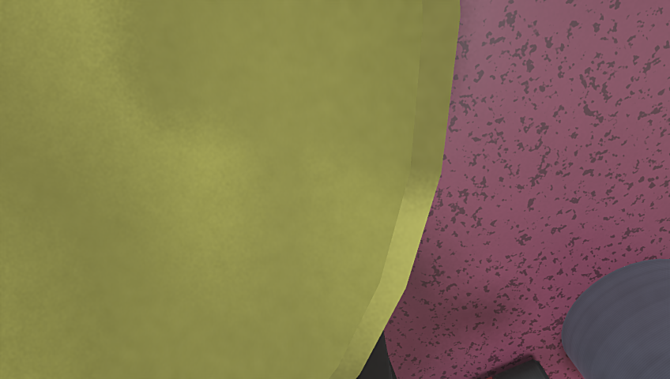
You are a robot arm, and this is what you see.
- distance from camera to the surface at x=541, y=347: 11 cm
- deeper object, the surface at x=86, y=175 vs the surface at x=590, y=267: the surface at x=590, y=267
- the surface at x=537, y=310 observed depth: 11 cm
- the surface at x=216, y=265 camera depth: 7 cm
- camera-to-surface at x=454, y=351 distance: 11 cm
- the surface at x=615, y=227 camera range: 10 cm
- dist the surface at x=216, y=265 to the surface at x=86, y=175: 3 cm
